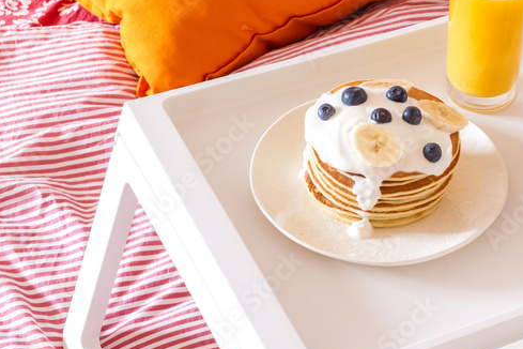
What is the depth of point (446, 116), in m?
0.858
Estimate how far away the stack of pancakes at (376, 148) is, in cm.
83.0
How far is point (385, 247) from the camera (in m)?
0.863
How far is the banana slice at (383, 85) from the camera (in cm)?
88.3
